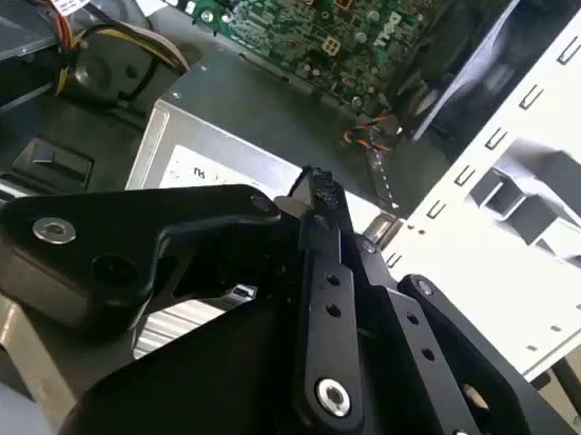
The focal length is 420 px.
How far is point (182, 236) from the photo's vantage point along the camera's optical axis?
0.089m

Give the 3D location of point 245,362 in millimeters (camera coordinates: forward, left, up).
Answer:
(71, 8, -25)

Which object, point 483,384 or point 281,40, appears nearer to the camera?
point 483,384

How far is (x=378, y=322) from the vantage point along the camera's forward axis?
0.093 meters

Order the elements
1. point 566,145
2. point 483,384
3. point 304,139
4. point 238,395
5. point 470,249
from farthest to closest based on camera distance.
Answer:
point 470,249 > point 566,145 > point 304,139 > point 483,384 > point 238,395

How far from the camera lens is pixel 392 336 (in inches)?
3.38

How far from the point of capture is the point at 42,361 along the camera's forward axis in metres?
0.065

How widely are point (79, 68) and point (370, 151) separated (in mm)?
246

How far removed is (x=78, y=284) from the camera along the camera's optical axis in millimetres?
65

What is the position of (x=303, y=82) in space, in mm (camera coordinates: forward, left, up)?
(337, -10, 110)

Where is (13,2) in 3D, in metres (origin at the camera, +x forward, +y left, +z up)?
(0.293, 0.193, 0.150)

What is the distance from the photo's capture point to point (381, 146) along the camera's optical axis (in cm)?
29.2

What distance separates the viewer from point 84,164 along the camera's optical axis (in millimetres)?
227

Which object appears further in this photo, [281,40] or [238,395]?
[281,40]

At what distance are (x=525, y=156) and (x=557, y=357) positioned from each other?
0.311 m

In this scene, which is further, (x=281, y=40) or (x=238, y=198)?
(x=281, y=40)

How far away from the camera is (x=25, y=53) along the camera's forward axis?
0.847 ft

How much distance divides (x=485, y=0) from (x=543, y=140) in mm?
208

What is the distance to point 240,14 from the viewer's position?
0.309m

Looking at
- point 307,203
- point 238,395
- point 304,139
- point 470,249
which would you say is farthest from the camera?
point 470,249

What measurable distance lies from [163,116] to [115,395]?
0.557ft

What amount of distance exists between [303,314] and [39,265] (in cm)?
4.4

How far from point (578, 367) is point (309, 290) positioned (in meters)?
2.190
